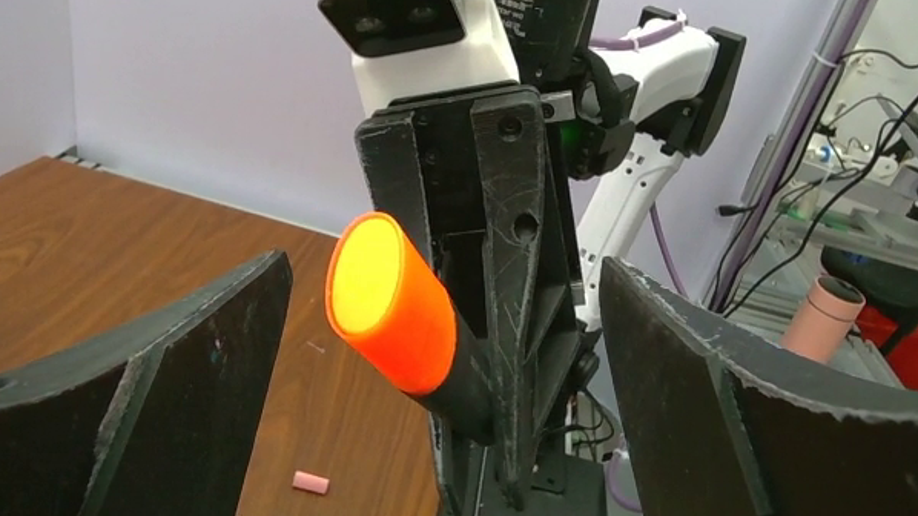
From the wrist camera view, how far is the orange cap from the fingertips?
=> About 1.6 inches.
